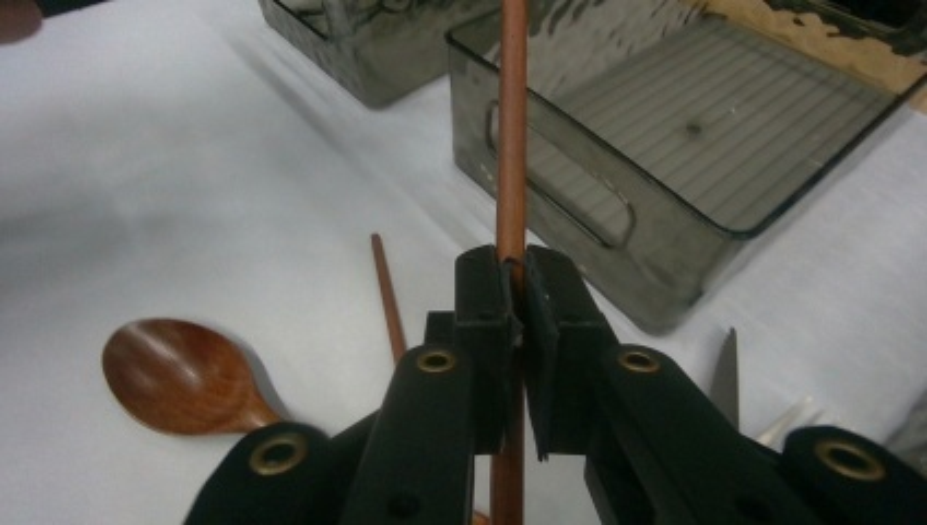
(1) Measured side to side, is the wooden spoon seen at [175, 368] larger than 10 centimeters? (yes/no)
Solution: No.
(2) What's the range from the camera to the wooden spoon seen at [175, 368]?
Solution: 19.0 centimeters.
